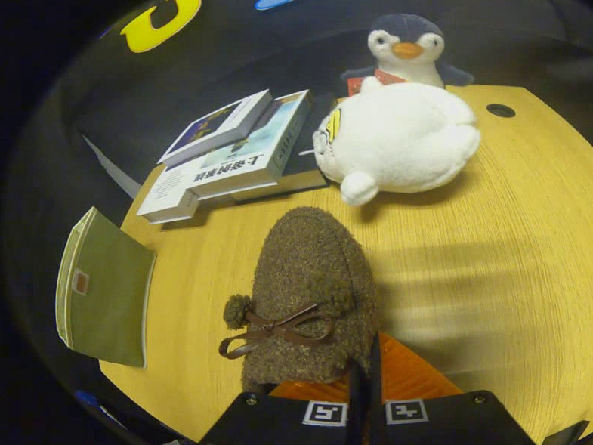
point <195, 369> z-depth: 27 cm
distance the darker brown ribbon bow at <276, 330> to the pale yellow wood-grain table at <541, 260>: 26 cm
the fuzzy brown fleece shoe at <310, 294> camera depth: 12 cm
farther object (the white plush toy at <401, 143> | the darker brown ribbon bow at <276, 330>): The white plush toy
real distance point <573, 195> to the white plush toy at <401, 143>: 25 cm
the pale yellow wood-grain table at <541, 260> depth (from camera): 16 cm
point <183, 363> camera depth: 28 cm
